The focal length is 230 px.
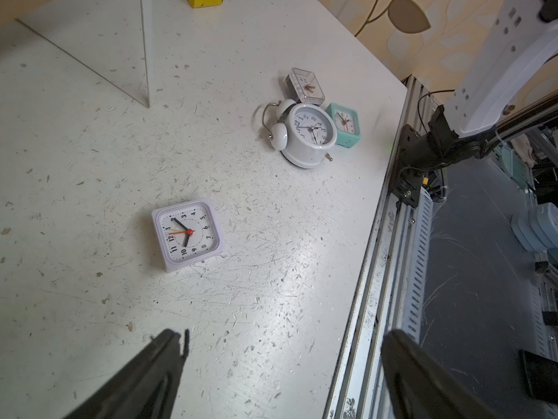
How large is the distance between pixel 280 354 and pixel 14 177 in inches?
12.21

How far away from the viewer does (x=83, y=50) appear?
0.283m

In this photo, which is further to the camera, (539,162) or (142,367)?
(539,162)

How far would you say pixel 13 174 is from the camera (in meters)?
0.220

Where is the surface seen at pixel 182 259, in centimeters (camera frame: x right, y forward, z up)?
(-9.5, 23.1, -4.6)

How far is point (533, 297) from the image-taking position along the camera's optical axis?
0.530 meters

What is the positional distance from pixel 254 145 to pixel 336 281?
0.716ft

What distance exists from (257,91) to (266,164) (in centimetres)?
12.5

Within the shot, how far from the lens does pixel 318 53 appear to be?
0.488 m

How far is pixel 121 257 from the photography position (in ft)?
0.769

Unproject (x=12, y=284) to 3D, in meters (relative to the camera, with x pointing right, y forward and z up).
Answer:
(-0.221, 0.197, -0.058)

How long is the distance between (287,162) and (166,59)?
0.214m

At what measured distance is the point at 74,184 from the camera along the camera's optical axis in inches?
9.32

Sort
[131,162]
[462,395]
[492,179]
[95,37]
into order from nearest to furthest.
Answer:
[462,395] → [131,162] → [95,37] → [492,179]

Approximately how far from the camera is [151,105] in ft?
0.965

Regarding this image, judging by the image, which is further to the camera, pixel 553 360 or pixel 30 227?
pixel 553 360

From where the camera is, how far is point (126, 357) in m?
0.211
